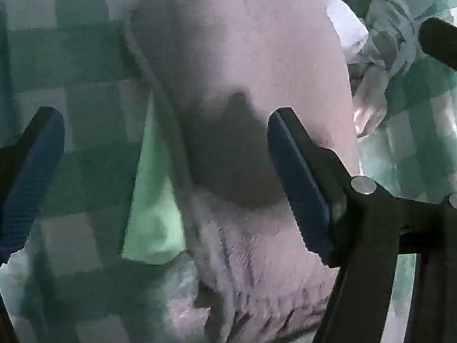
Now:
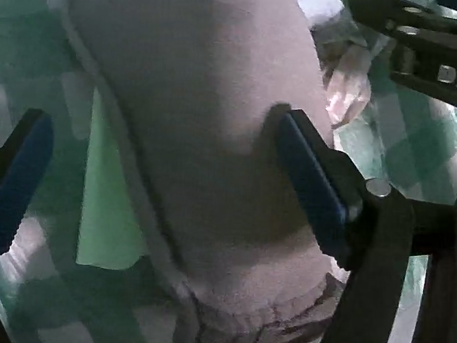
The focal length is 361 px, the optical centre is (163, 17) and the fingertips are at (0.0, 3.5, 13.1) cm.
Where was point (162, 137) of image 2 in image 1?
[210, 142]
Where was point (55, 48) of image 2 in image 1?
[114, 57]
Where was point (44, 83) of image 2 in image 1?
[101, 89]
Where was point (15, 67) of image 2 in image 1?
[75, 72]
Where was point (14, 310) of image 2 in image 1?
[55, 303]
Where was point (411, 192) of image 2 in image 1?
[414, 198]
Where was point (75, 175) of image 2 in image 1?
[126, 175]
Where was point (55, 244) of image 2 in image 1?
[102, 239]
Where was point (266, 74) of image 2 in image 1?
[303, 89]
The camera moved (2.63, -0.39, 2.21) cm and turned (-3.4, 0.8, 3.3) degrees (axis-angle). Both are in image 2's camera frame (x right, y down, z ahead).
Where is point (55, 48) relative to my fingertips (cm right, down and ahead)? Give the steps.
Match in image 1: (114, 57)
Lens distortion: small
Corrected for the turn = (114, 57) rotated by (3.4, -0.8, -3.3) degrees = (111, 38)
Shift in x = 111 - 55 = 56 px
Pixels from centre = 111 - 163 = -52 px
Depth = (focal length · move right - pixels from centre · move ahead) / shift = (361 · 2.63 - (-52) · 2.21) / 56 = (949.43 - (-114.92)) / 56 = 1064.35 / 56 = 19.0 cm
Right of the camera ≈ -5.9 cm
Down from the camera ≈ 1.7 cm
Offset = (right, down, depth) - fingertips = (-5.9, 1.7, 19.0) - (0.0, 3.5, 13.1) = (-5.9, -1.8, 5.9) cm
Between the fingers? no
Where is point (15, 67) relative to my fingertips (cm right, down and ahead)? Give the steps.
Match in image 1: (75, 72)
Lens distortion: too large to triangulate
Depth ≈ 17.1 cm
Right of the camera ≈ -7.5 cm
Down from the camera ≈ 2.5 cm
Offset = (right, down, depth) - fingertips = (-7.5, 2.5, 17.1) - (0.0, 3.5, 13.1) = (-7.5, -1.0, 4.0) cm
Between the fingers? no
